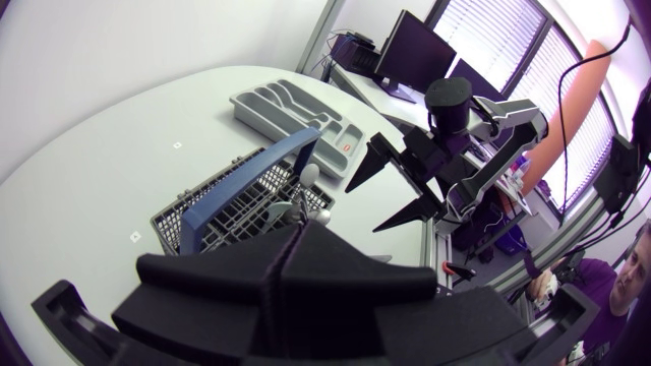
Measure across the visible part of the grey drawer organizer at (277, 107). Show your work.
Physical size ≈ 36.7 cm
Edges: (246, 89), (354, 156)
Size in pixels = √((354 − 246)² + (156 − 89)²) = 127 px
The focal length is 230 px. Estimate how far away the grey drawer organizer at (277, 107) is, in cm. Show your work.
Distance = focal length × physical size / size in pixels = 230 × 36.7 / 127 = 66.5 cm
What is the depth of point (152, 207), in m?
0.323
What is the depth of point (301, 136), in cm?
26.4
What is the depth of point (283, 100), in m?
0.728
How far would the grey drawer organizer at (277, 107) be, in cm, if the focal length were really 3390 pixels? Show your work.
Distance = focal length × physical size / size in pixels = 3390 × 36.7 / 127 = 979.6 cm
